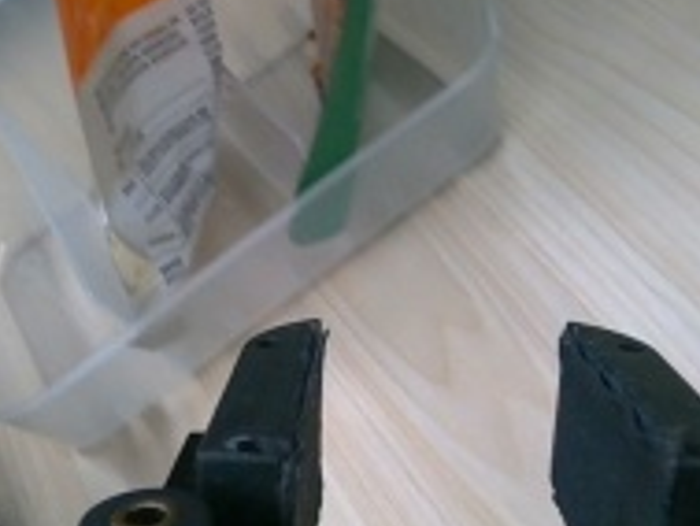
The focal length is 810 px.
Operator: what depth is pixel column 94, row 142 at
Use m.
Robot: approximately 0.247m
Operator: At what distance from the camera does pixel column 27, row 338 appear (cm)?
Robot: approximately 34.5cm
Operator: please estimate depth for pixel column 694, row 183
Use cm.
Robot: approximately 28.7cm
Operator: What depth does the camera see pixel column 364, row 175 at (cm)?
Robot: approximately 27.9cm
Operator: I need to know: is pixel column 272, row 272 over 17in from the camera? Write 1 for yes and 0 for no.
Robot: 0
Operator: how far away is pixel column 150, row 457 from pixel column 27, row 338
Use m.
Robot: approximately 0.090m
